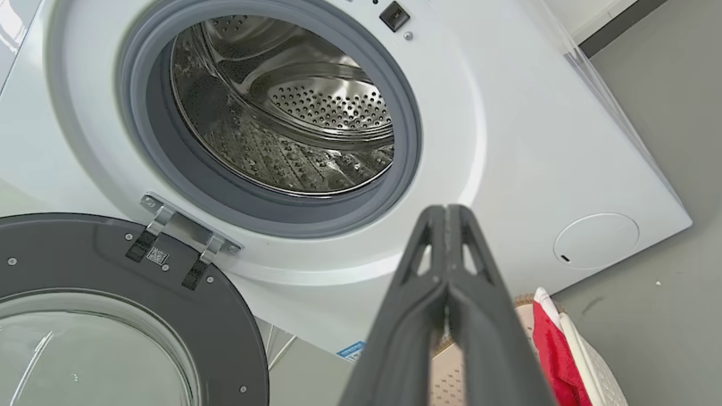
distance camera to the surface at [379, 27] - 43.1 cm
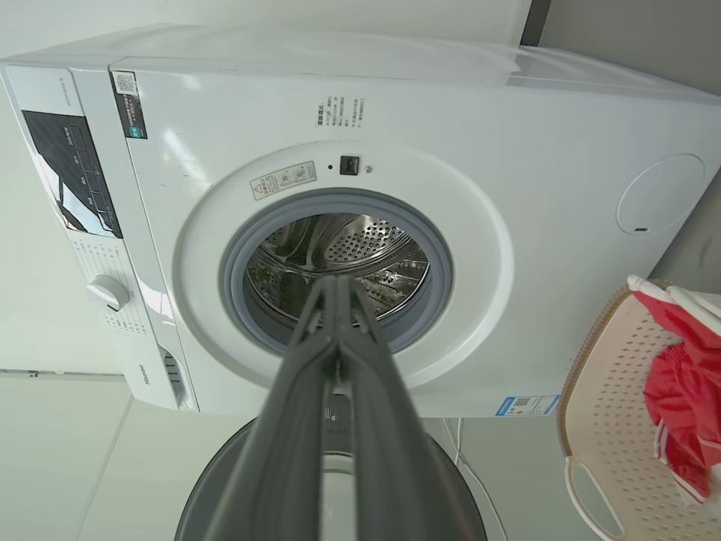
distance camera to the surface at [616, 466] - 53.0 cm
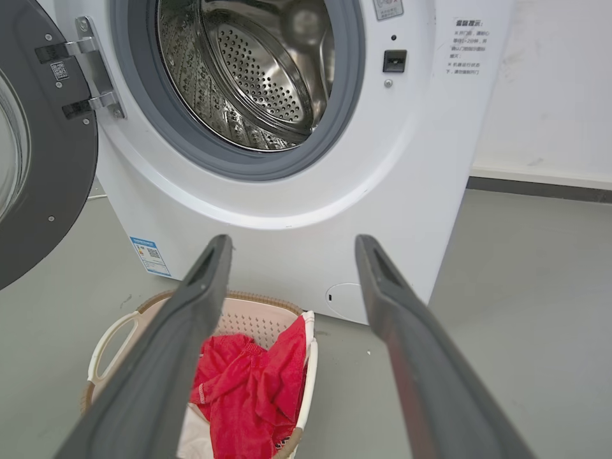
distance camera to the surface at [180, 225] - 57.7 cm
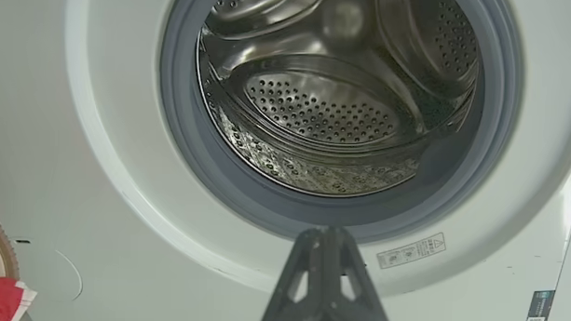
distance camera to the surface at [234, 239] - 55.2 cm
